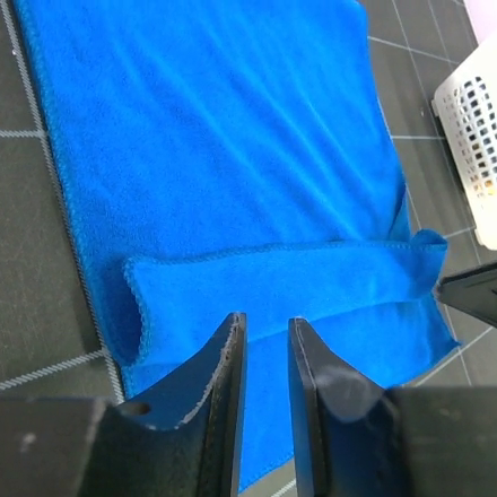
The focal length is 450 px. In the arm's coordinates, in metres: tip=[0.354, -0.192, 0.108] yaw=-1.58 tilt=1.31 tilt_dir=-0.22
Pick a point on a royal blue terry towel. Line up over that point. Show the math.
Royal blue terry towel: at (232, 177)
Going straight down, the gripper lands at: (159, 359)
Offset right in the image ≈ 0.039 m
Offset up in the image ≈ 0.117 m
Image right, in the arm's axes = (cos(yaw), sin(yaw)) = (cos(-1.58), sin(-1.58)) = (-0.009, -1.000)
Image up, in the arm's axes = (-sin(yaw), cos(yaw)) = (1.000, -0.009)
Move = offset right × image right + offset up × image up = 0.039 × (-0.009, -1.000) + 0.117 × (1.000, -0.009) = (0.117, -0.040) m
Goal = tip + move = (0.354, -0.192) + (0.117, -0.040) = (0.471, -0.232) m
Length of the move = √(0.117² + (-0.040)²) = 0.124 m
Lined up before the move (within 0.02 m)? 0.124 ≥ 0.02, so no
